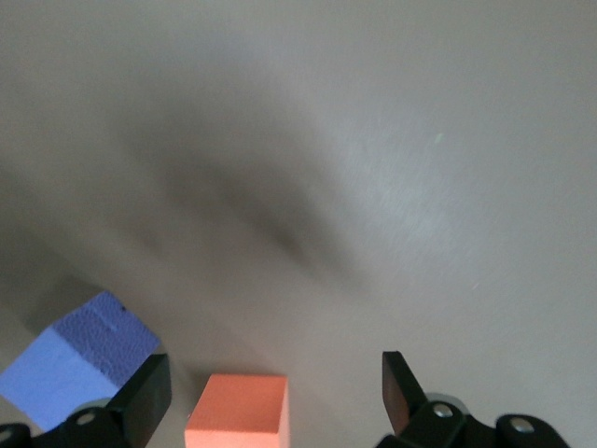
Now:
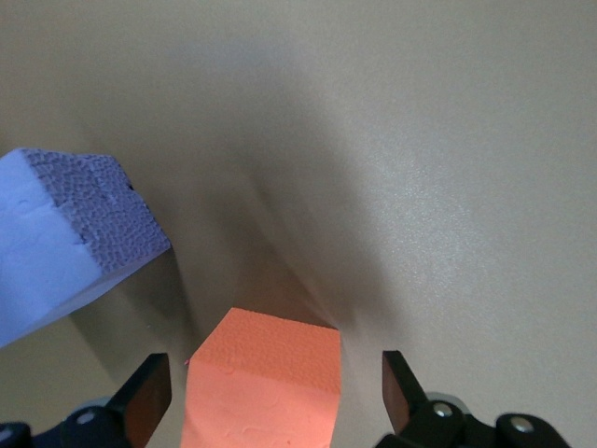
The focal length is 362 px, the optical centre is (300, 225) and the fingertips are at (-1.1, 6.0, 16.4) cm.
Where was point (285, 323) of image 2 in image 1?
[248, 379]
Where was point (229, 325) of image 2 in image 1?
[209, 392]
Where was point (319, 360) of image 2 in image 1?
[268, 407]
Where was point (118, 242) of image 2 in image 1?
[125, 361]
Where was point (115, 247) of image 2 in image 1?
[123, 367]
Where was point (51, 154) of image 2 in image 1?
[69, 318]
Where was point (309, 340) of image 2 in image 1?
[263, 391]
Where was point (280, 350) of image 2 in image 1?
[243, 406]
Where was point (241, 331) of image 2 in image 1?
[217, 396]
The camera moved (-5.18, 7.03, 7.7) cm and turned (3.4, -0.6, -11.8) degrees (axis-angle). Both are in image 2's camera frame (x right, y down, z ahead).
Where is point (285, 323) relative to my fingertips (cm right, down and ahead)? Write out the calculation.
Same point in image 1: (248, 379)
Lens distortion: small
Without the rotation = (248, 379) rotated by (-3.4, 0.6, 11.8) degrees = (217, 391)
Shift in x = 217 - 285 = -68 px
Pixels from centre = 217 - 300 = -83 px
Depth = (focal length · move right - pixels from centre · move ahead) / shift = (362 · (-5.18) - (-83) · 7.7) / (-68) = (-1875.16 - (-639.1)) / (-68) = -1236.06 / (-68) = 18.2 cm
Right of the camera = (x - centre x) · depth / focal length = (285 - 300) · 18.2 / 362 = -0.8 cm
Down from the camera = (y - centre y) · depth / focal length = (323 - 225) · 18.2 / 362 = 4.9 cm
Offset = (right, down, depth) - fingertips = (-0.8, 4.9, 18.2) - (-1.1, 6.0, 16.4) = (0.3, -1.1, 1.8) cm
Between the fingers? no
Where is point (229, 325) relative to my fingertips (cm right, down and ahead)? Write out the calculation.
Same point in image 1: (209, 392)
Lens distortion: small
Without the rotation = (209, 392) rotated by (-3.4, 0.6, 11.8) degrees = (175, 395)
Shift in y = 395 - 325 = 70 px
Pixels from centre = 395 - 225 = 170 px
Depth = (focal length · move down - pixels from centre · move ahead) / shift = (362 · 7.03 - 170 · 7.7) / 70 = (2544.86 - 1309) / 70 = 1235.86 / 70 = 17.7 cm
Right of the camera = (x - centre x) · depth / focal length = (229 - 300) · 17.7 / 362 = -3.5 cm
Down from the camera = (y - centre y) · depth / focal length = (325 - 225) · 17.7 / 362 = 4.9 cm
Offset = (right, down, depth) - fingertips = (-3.5, 4.9, 17.7) - (-1.1, 6.0, 16.4) = (-2.4, -1.1, 1.3) cm
Between the fingers? maybe
